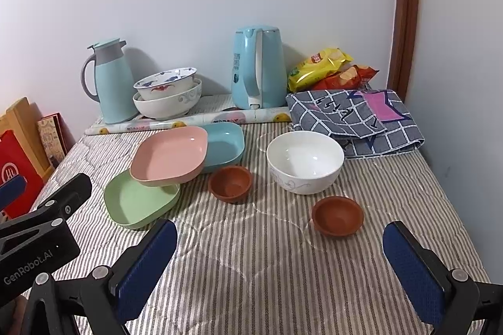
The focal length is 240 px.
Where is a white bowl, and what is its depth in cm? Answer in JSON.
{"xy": [305, 161], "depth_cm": 42.3}
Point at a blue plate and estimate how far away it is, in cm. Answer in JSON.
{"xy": [226, 138], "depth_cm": 51.0}
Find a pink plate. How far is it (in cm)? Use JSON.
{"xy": [169, 158], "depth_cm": 41.8}
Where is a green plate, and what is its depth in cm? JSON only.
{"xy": [132, 204], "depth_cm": 36.7}
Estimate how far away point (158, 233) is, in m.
0.089
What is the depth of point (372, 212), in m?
0.355
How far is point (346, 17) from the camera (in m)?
0.608
